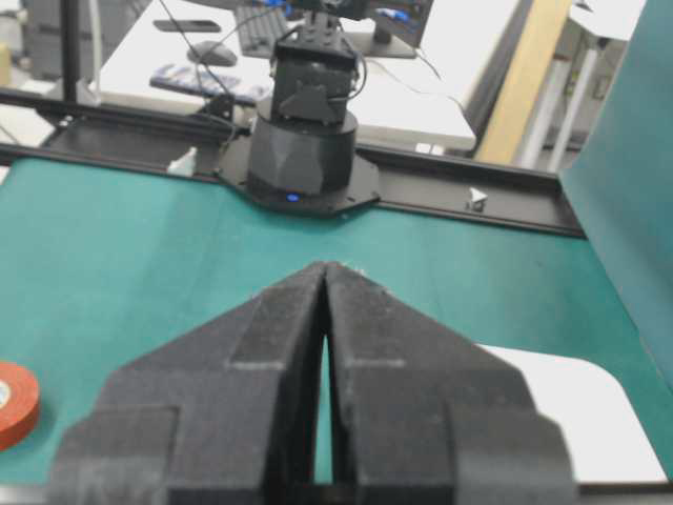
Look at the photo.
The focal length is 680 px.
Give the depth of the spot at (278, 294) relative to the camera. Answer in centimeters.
The camera is 12.8 centimeters from the spot at (278, 294).
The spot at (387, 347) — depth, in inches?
Depth: 3.9 inches.
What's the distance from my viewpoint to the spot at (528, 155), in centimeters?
It's about 284.4 centimeters away.
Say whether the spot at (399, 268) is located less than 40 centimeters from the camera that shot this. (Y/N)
N.
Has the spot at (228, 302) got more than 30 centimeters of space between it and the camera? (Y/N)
Y.
